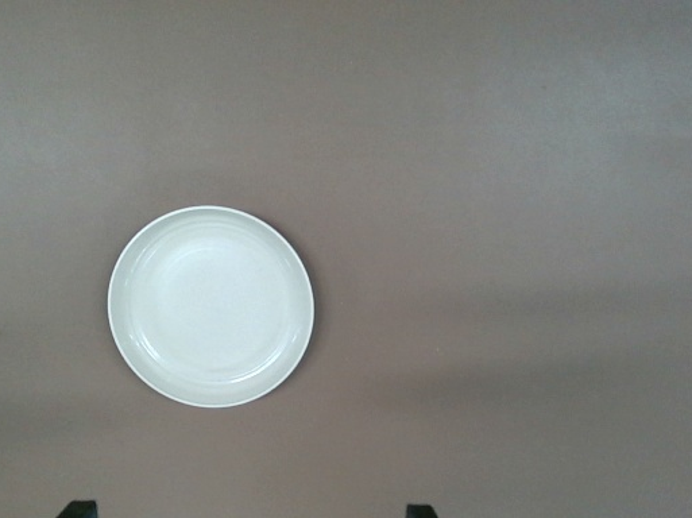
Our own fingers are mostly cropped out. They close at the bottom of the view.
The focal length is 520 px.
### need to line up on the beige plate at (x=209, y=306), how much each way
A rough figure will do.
0.07 metres left and 0.04 metres up

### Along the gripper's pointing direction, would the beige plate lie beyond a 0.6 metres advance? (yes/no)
no

